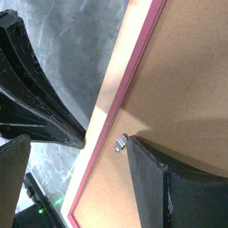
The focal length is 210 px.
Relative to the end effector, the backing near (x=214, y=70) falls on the right.
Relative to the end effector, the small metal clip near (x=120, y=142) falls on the right.
